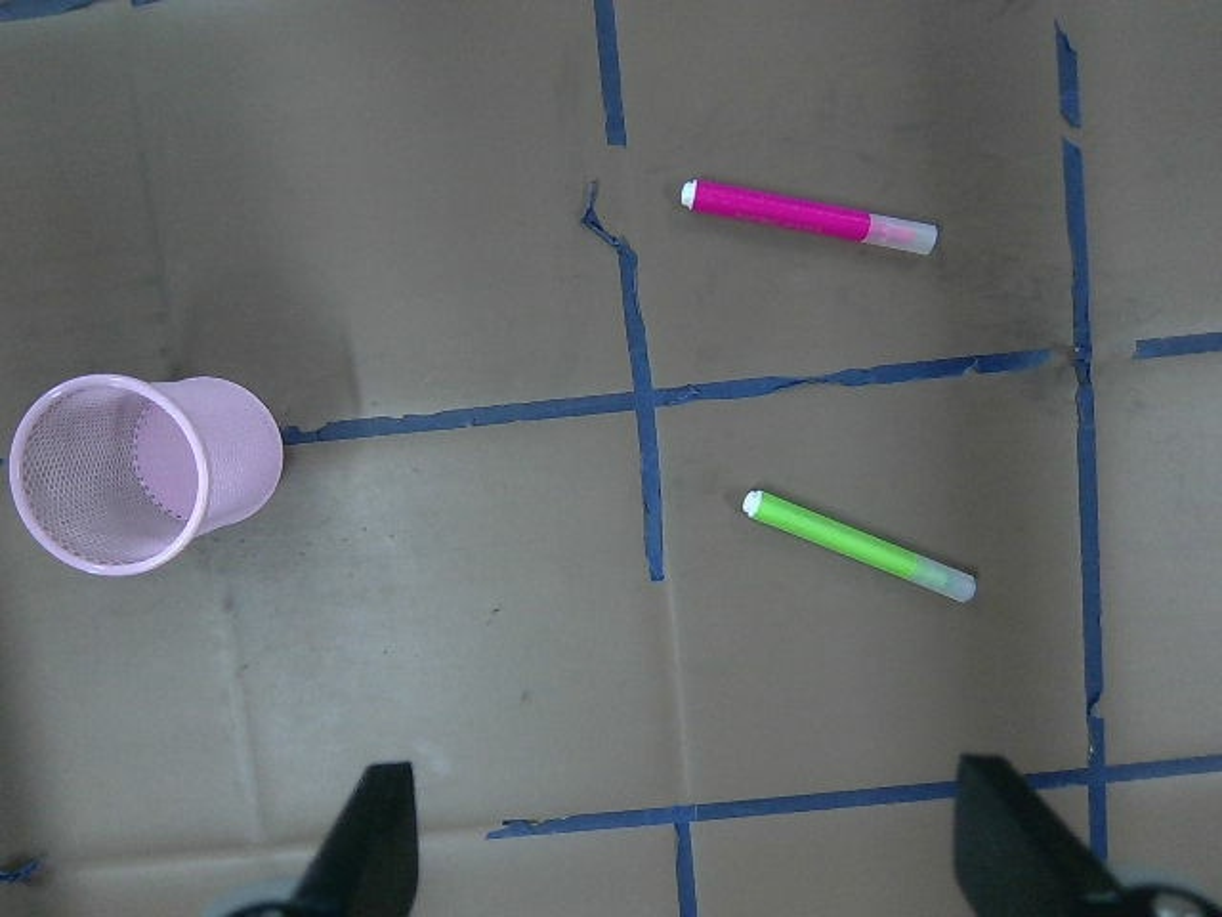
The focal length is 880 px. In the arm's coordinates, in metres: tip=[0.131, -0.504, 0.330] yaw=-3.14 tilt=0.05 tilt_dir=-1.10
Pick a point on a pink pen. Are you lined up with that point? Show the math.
Pink pen: pixel (701, 195)
Spot straight below the gripper: (652, 534)
Gap right in the picture ≈ 0.027 m
Gap up in the picture ≈ 0.180 m
Picture right, in the arm's axes = (cos(yaw), sin(yaw)) = (cos(-3.14), sin(-3.14)) = (-1.000, -0.002)
Picture up, in the arm's axes = (-sin(yaw), cos(yaw)) = (0.002, -1.000)
Move = gap right × picture right + gap up × picture up = 0.027 × (-1.000, -0.002) + 0.180 × (0.002, -1.000) = (-0.027, -0.180) m
Target = tip + move = (0.131, -0.504) + (-0.027, -0.180) = (0.104, -0.684) m
Length of the move = √((-0.027)² + (-0.180)²) = 0.182 m
Lined up (within 0.02 m)? 0.182 ≥ 0.02, so no
